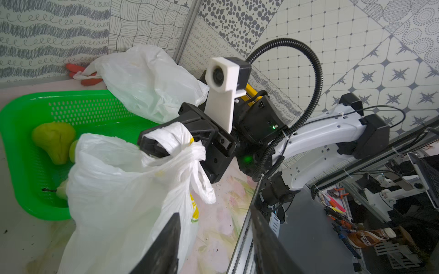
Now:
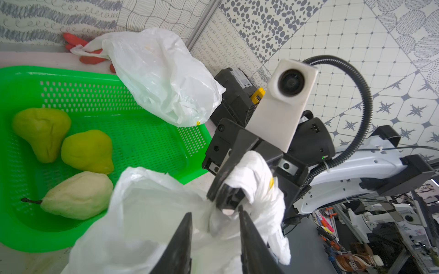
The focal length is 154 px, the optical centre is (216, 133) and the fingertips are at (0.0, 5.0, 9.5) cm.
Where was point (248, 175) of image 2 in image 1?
[165, 134]
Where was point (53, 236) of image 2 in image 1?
[63, 210]
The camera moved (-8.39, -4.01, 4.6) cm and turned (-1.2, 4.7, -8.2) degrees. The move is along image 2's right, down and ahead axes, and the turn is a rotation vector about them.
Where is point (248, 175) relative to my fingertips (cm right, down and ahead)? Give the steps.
Match in image 1: (165, 134)
Lens distortion: small
With the camera's turn undone = (165, 134) rotated by (1.2, -4.7, 8.2) degrees = (151, 122)
Shift in x = 151 - 248 = -97 px
Pixels from centre = 151 - 216 = -65 px
Depth = (focal length · move right - pixels from centre · move ahead) / shift = (154 · (-8.39) - (-65) · 4.6) / (-97) = (-1292.06 - (-299)) / (-97) = -993.06 / (-97) = 10.2 cm
Right of the camera ≈ 2.1 cm
Down from the camera ≈ 2.6 cm
From the fingertips = (right, down, depth) - fingertips = (2.1, 2.6, 10.2) - (0.0, 5.0, 9.5) = (2.1, -2.4, 0.7) cm
Between the fingers? no
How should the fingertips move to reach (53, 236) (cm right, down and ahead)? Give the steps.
Match in image 1: (63, 210)
Lens distortion: small
With the camera's turn undone = (63, 210) rotated by (1.2, -4.7, 8.2) degrees = (27, 188)
Shift in y = 188 - 236 = -48 px
Pixels from centre = 188 - 133 = 55 px
Depth = (focal length · move down - pixels from centre · move ahead) / shift = (154 · (-4.01) - 55 · 4.6) / (-48) = (-617.54 - 253) / (-48) = -870.54 / (-48) = 18.1 cm
Right of the camera ≈ -19.2 cm
Down from the camera ≈ 11.5 cm
From the fingertips = (right, down, depth) - fingertips = (-19.2, 11.5, 18.1) - (0.0, 5.0, 9.5) = (-19.2, 6.5, 8.6) cm
Between the fingers? no
